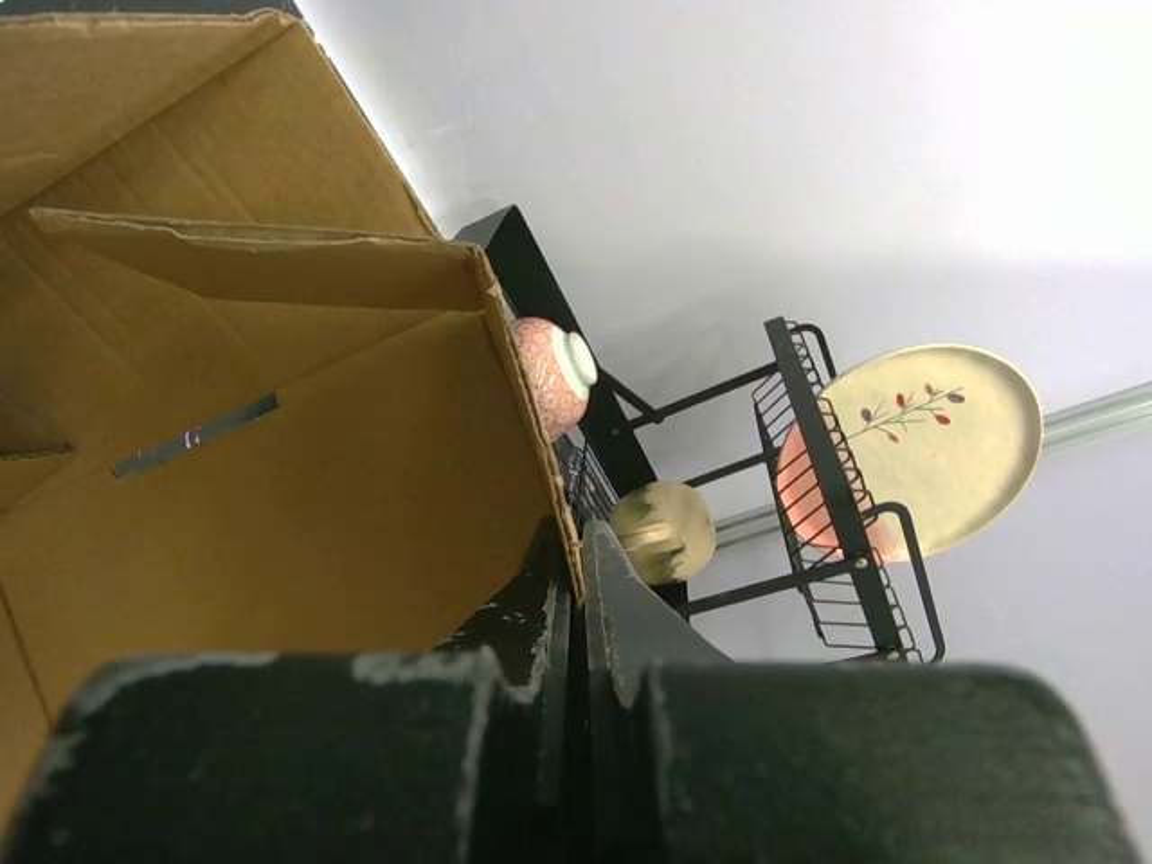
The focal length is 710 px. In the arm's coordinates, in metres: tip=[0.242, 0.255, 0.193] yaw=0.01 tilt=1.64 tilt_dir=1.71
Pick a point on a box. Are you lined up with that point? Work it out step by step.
Box: at (346, 513)
Where the gripper would land if lowered vertically: (300, 634)
Error right in the image ≈ -0.009 m, ignoring height (the point only appears right of the landing spot because of the viewpoint)
Error up in the image ≈ 0.027 m
Image right, in the arm's axes = (cos(yaw), sin(yaw)) = (cos(0.01), sin(0.01)) = (1.000, 0.010)
Image up, in the arm's axes = (-sin(yaw), cos(yaw)) = (-0.010, 1.000)
Move = error right * image right + error up * image up = -0.009 * (1.000, 0.010) + 0.027 * (-0.010, 1.000) = (-0.009, 0.027) m
Target = tip + move = (0.242, 0.255) + (-0.009, 0.027) = (0.233, 0.282) m
Length of the move = sqrt((-0.009)^2 + 0.027^2) = 0.028 m
Lined up (within 0.02 m)? 0.028 >= 0.02, so no
